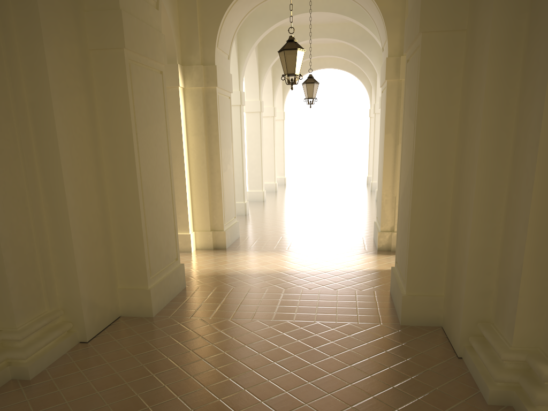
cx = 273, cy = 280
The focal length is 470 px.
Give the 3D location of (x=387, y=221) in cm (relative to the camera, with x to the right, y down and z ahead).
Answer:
(253, -131, 1042)

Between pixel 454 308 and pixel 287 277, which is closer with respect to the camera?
pixel 454 308

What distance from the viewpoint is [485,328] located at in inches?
194

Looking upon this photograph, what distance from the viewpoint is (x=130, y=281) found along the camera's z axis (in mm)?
6756

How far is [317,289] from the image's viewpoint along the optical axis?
7909 millimetres

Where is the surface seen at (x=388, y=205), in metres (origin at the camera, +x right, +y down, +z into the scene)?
(2.52, -1.65, 10.33)

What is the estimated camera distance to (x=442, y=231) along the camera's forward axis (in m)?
5.95

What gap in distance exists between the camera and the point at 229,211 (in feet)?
37.9

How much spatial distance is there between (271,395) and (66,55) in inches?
177

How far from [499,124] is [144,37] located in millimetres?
4683

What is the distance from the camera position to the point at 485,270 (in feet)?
16.5

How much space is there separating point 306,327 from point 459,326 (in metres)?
1.94

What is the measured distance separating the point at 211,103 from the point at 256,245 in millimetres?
3377

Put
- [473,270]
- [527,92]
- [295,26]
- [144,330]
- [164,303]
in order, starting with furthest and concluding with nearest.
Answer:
[295,26], [164,303], [144,330], [473,270], [527,92]

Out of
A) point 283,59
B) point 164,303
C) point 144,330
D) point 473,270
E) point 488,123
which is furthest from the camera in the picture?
point 283,59

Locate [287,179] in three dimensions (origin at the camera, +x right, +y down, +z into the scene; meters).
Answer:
(0.91, -6.74, 31.19)

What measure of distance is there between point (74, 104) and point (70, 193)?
42.5 inches

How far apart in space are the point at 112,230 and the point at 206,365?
258cm

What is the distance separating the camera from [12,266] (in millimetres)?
5079

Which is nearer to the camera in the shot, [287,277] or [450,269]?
[450,269]

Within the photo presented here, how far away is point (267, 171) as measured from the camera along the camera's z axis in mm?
23194

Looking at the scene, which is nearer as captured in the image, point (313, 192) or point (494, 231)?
point (494, 231)

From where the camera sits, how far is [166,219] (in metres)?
7.40
